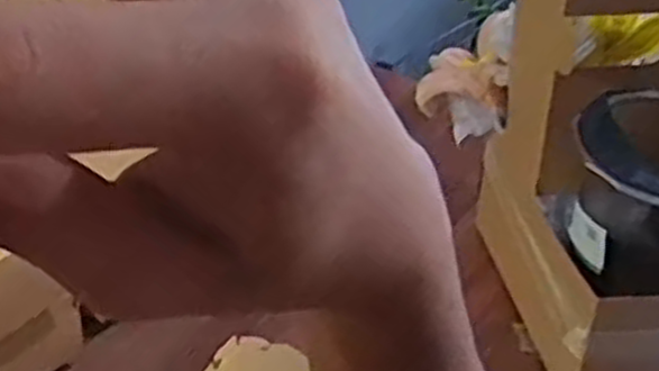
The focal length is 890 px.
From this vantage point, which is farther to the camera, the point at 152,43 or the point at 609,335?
the point at 609,335

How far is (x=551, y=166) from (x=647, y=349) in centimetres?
11.4

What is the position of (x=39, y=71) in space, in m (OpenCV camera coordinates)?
(-0.035, -0.014, 0.110)

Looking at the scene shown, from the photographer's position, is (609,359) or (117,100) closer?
(117,100)

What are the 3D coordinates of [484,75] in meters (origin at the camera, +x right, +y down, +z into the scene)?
(0.093, -0.066, 0.534)

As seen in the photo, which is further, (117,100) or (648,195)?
(648,195)

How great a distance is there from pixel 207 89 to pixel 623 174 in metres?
0.357

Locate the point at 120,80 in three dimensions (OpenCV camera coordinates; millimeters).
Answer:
(-27, -13, 116)

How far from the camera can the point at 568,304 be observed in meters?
0.483

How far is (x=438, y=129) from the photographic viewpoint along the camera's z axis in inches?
27.16

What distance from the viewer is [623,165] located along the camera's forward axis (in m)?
0.442

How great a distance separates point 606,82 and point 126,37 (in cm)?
41.1

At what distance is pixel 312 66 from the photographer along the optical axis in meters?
0.130

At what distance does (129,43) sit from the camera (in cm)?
11.6

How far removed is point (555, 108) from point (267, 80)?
381mm

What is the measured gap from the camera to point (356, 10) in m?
2.273

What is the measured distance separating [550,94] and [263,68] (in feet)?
1.242

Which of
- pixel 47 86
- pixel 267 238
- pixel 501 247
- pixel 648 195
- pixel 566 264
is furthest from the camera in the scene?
pixel 501 247

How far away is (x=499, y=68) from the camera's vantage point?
0.529 metres

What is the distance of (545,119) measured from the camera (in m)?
0.491

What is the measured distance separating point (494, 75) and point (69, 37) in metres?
0.441

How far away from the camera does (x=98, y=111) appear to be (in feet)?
0.380

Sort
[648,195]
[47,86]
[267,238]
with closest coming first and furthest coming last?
[47,86] < [267,238] < [648,195]
